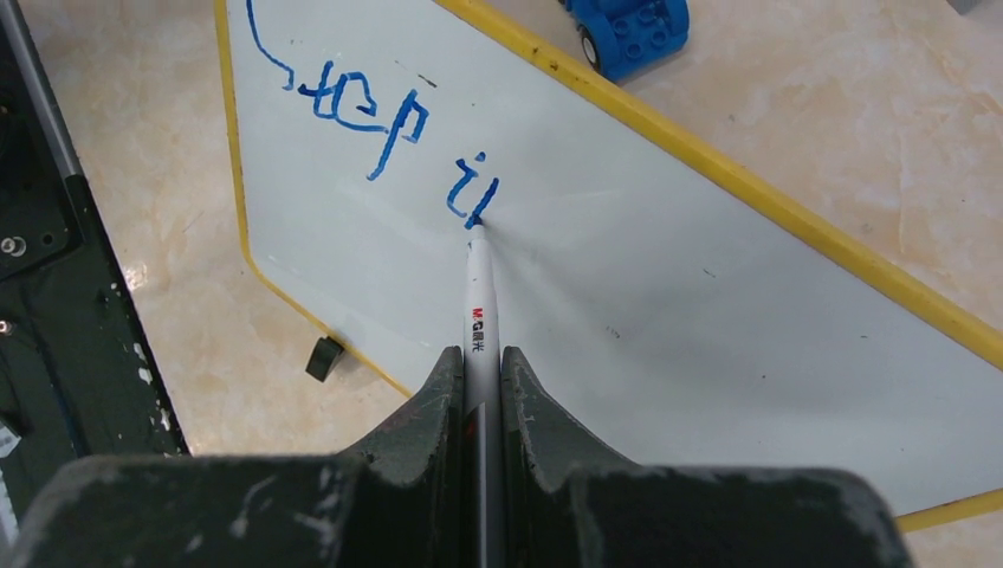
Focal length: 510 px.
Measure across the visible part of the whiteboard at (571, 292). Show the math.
Physical size ≈ 29.1 cm
Endpoints: (223, 69), (911, 511)
Size in pixels = sqrt((911 - 223)^2 + (511 - 69)^2) = 818 px
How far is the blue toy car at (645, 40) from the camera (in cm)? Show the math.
Physical size ≈ 6.0 cm
Endpoints: (581, 40), (685, 40)
Size in pixels = 685 - 581 = 104 px
Distance = focal length * physical size / size in pixels = 510 * 6.0 / 104 = 29.4 cm
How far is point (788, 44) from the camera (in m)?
0.307
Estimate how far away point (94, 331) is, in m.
0.337
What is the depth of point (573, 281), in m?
0.176
